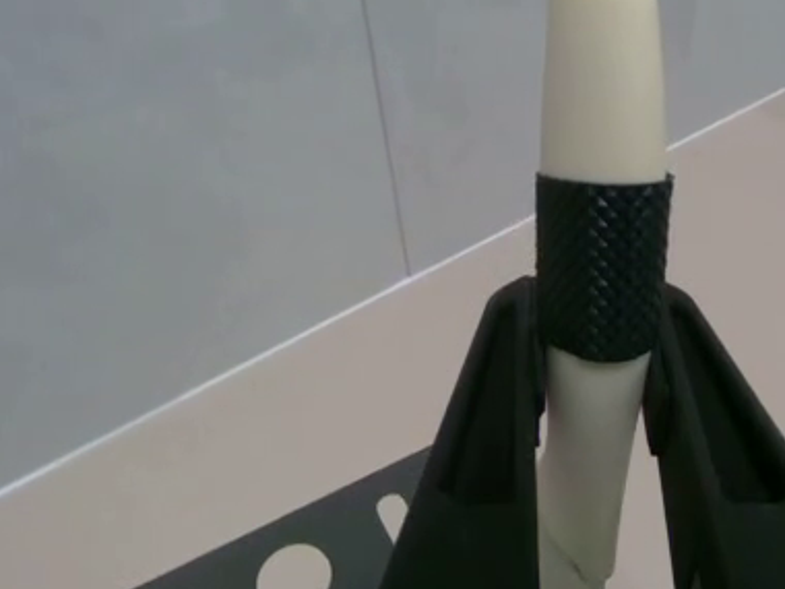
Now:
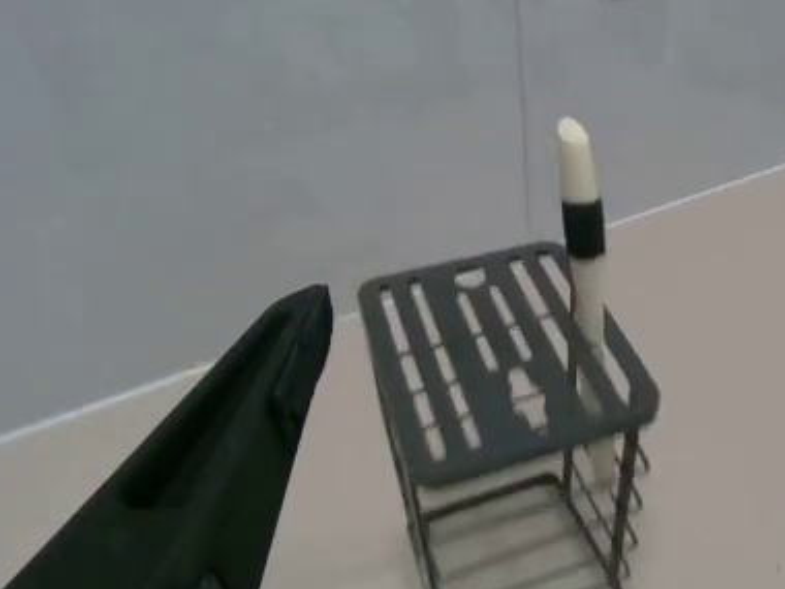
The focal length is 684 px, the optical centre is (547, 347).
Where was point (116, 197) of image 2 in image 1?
out of view
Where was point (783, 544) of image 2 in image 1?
out of view
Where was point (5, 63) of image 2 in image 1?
out of view
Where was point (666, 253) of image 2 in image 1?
hidden
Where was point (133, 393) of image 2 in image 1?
out of view
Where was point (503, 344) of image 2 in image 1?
out of view
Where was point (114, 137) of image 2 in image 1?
out of view
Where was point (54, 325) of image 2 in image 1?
out of view
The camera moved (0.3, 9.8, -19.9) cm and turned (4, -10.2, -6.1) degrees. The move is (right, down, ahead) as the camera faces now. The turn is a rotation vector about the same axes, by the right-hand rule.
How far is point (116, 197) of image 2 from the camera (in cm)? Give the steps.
Same point in image 1: out of view, so can't triangulate
Depth by eye ~ 55.7 cm
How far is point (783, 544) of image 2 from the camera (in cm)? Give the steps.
Same point in image 1: out of view, so can't triangulate
Depth by eye ~ 48.6 cm
